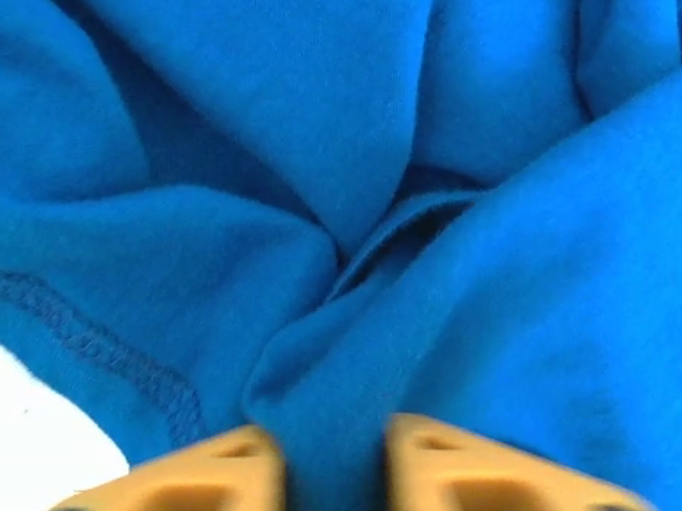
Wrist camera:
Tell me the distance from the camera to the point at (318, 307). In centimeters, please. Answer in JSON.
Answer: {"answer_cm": 9.9}
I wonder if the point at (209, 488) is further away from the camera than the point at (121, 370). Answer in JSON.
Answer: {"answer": false}
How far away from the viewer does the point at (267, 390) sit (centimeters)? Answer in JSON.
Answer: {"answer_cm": 9.0}
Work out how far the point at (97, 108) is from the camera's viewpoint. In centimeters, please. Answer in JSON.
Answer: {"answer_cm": 9.3}
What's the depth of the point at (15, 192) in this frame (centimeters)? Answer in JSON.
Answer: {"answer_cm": 9.0}
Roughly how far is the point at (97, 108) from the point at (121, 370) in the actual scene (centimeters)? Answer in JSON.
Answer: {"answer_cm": 4.4}
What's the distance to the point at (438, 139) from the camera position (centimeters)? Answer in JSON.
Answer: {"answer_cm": 10.4}
